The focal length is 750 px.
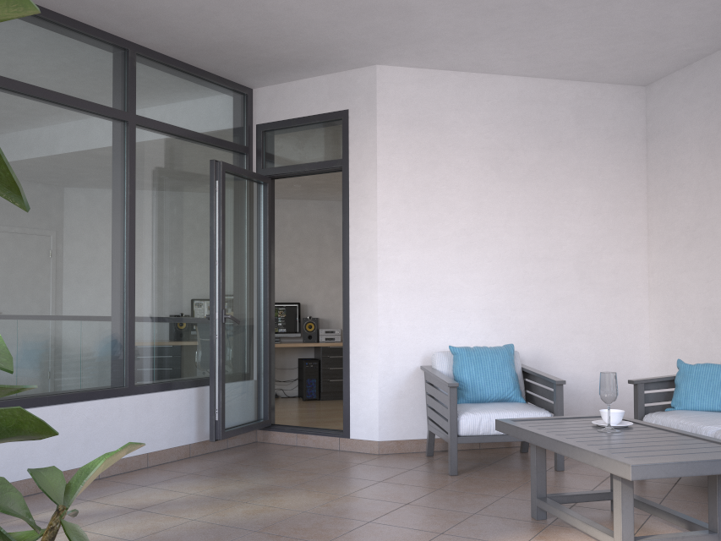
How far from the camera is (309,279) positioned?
1034cm

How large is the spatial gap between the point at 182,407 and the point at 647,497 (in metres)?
3.17

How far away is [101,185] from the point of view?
496 centimetres

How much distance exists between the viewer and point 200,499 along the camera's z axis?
167 inches

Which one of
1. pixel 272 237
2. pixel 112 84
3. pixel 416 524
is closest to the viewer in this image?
pixel 416 524

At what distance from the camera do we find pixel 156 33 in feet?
16.5

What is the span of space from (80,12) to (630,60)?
3.80 m

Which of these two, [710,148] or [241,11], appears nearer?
[241,11]

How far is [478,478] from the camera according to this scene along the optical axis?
15.3 ft

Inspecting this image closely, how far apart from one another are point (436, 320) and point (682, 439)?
251 centimetres

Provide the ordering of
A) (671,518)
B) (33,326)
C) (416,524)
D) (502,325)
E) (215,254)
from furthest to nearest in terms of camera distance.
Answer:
(502,325)
(215,254)
(33,326)
(416,524)
(671,518)

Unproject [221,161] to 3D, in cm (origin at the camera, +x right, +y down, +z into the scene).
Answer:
(-100, -78, 545)

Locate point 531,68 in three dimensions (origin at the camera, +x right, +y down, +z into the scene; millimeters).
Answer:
(1300, -1539, 5710)

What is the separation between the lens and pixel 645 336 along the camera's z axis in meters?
6.05

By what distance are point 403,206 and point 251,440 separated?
2.25 m

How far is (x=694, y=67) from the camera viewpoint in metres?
5.57

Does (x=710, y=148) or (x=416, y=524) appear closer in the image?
(x=416, y=524)

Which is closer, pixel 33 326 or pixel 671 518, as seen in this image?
pixel 671 518

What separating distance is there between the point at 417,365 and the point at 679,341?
203 cm

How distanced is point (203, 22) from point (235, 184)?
1269 mm

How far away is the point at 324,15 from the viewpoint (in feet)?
15.5

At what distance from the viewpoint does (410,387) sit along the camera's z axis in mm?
5571

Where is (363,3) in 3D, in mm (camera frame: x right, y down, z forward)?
(17, -1598, 4539)
